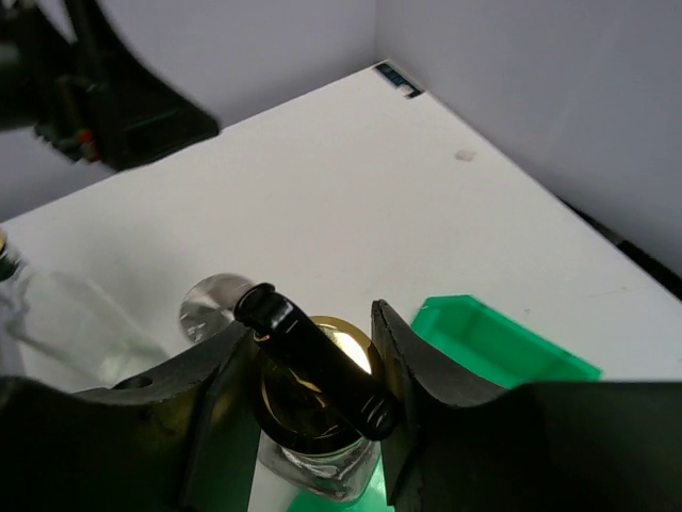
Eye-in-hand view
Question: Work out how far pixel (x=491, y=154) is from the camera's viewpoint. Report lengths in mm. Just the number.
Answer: 649

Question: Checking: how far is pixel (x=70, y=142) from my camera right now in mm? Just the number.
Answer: 246

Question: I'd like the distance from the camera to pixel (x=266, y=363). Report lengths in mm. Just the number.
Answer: 110

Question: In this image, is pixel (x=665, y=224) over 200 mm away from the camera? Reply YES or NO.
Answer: YES

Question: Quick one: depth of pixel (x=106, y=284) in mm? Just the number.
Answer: 530

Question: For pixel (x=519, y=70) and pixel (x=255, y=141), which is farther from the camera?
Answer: pixel (x=255, y=141)

